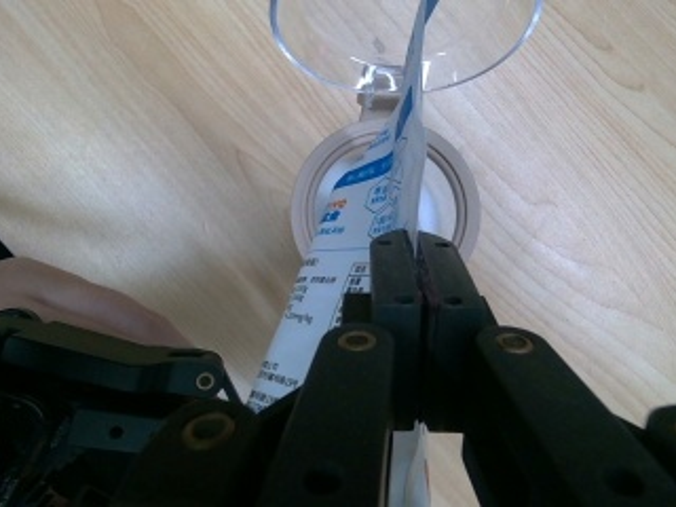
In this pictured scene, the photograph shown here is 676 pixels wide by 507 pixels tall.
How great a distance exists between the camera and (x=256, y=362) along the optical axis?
28.3 centimetres

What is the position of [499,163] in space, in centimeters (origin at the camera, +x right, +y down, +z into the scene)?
(10.2, -5.6, 28.2)

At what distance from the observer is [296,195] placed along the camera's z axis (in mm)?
189

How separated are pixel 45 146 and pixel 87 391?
227 millimetres

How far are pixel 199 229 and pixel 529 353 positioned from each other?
0.796ft

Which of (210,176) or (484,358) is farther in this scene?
(210,176)

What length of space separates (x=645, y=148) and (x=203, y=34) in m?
0.286

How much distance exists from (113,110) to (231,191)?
84 millimetres

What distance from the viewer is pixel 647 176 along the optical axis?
0.281m

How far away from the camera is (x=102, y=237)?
283mm

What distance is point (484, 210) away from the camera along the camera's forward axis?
28.2 cm

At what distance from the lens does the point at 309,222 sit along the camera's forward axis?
190 mm

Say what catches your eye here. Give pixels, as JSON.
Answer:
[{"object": "clear glass", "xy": [404, 41]}]

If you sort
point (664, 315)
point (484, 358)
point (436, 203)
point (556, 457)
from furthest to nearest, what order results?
point (664, 315) > point (436, 203) > point (484, 358) > point (556, 457)

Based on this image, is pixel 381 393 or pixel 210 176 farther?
pixel 210 176

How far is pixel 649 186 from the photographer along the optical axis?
11.07 inches

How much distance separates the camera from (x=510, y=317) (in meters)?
0.281

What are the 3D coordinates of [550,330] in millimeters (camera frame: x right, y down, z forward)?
(135, 49, 281)
